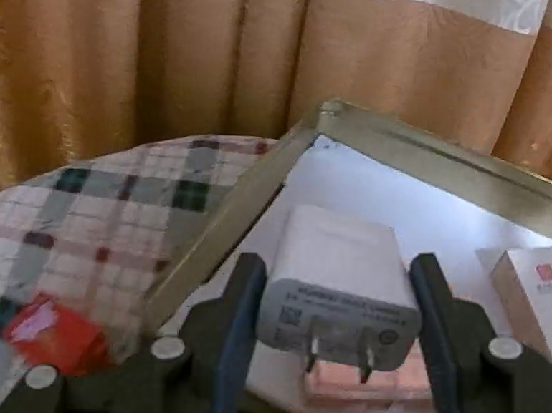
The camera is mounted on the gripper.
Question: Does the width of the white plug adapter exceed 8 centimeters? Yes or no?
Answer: no

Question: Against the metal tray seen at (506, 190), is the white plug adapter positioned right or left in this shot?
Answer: left

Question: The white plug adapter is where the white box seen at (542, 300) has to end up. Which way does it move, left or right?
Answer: left

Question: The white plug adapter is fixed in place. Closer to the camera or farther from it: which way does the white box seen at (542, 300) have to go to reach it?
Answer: closer

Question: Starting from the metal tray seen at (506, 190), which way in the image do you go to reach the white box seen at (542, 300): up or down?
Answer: down

